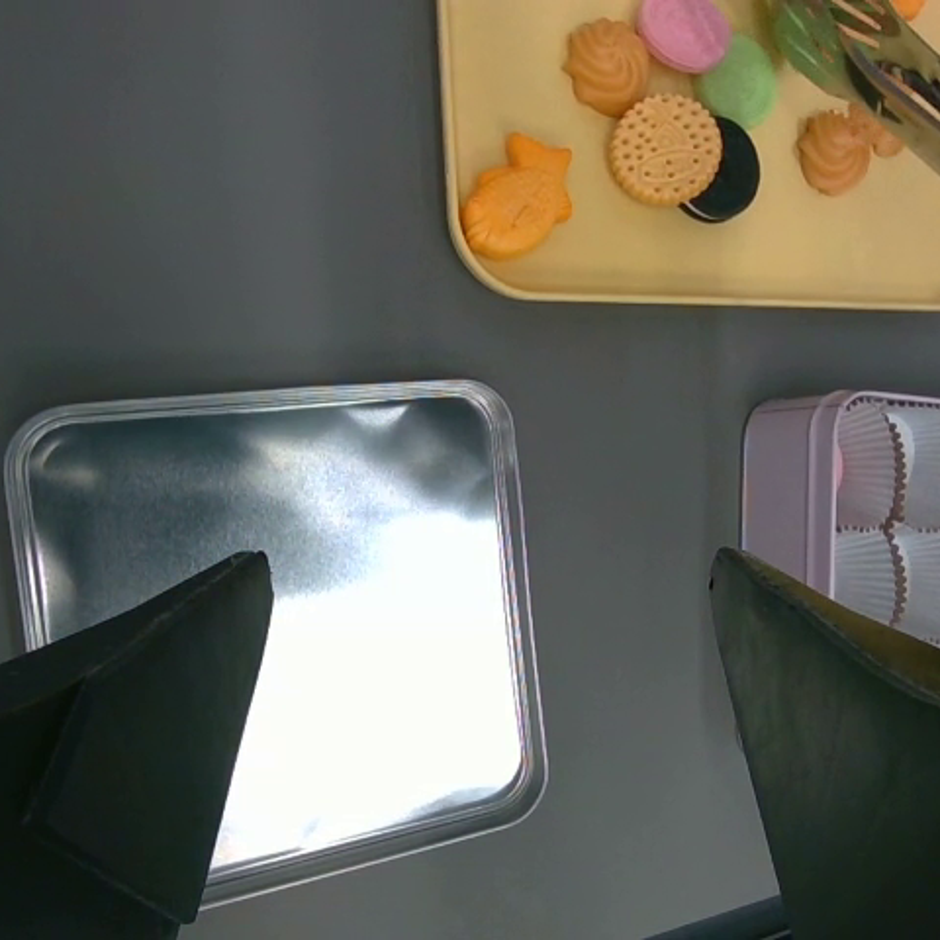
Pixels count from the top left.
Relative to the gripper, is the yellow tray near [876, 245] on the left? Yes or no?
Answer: No.
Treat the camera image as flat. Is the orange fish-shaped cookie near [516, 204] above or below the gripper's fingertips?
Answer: Above.
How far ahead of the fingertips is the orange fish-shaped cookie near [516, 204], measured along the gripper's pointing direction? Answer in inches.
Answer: 8 inches.
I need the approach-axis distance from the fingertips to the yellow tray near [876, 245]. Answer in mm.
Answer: 271 millimetres.
